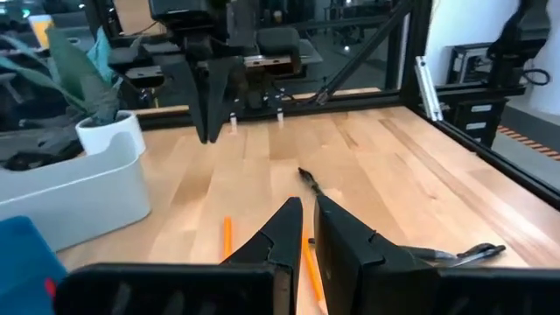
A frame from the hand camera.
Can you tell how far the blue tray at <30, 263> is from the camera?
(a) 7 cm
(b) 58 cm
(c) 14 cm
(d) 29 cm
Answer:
d
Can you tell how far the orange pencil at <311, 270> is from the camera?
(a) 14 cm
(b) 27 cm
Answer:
b
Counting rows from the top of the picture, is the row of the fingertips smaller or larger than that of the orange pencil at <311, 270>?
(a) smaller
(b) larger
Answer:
a
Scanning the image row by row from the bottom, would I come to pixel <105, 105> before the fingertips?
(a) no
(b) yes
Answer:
a
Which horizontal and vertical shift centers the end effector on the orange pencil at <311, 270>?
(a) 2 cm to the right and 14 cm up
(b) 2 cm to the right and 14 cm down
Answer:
b
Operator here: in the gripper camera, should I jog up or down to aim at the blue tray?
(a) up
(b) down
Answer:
b
